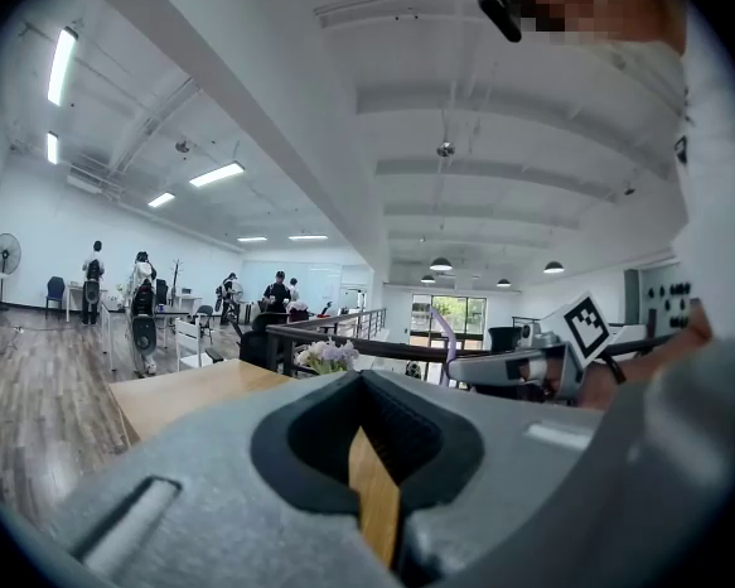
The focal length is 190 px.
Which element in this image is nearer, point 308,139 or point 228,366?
point 228,366

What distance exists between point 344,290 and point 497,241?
5180mm

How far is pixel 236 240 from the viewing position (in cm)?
565.1

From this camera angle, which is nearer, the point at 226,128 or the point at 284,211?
the point at 226,128

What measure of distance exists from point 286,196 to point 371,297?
3708 millimetres

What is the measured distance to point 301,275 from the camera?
19.579ft

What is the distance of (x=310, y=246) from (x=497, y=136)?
18.515 ft

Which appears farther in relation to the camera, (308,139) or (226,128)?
(226,128)

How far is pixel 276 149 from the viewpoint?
0.979 meters

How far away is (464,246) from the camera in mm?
6113

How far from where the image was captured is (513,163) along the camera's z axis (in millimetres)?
2589

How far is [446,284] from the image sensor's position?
21.023 feet

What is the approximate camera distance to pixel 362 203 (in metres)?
2.866

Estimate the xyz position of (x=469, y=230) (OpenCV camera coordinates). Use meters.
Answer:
(3.166, -1.928, 5.285)

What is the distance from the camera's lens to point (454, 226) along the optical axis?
516.1 cm

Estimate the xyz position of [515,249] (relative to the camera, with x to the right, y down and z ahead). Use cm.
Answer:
(527.1, -151.6, 571.7)

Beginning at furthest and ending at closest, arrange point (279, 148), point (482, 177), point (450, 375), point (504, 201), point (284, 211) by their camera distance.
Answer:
point (284, 211) > point (504, 201) > point (482, 177) > point (279, 148) > point (450, 375)

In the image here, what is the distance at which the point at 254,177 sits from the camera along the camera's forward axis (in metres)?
3.336

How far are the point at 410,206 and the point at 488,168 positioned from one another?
2160 millimetres

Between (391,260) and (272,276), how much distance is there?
4.142 meters

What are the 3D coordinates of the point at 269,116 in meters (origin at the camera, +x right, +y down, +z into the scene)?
(-0.533, -0.961, 0.710)

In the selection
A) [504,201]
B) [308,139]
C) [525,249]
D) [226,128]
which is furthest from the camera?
[525,249]

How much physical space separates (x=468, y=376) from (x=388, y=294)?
6346 mm
